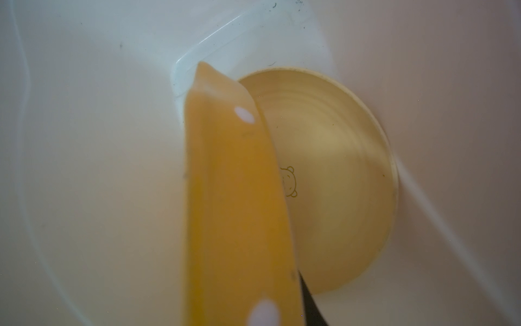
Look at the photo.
[INFO] the pale yellow plate near (x=339, y=180) left or right of hand: right
[INFO] gripper-frame up/down to the pale yellow plate near (x=339, y=180): up 0.6 cm
[INFO] tool tip to the pale yellow plate near (x=339, y=180) along axis: 6.7 cm
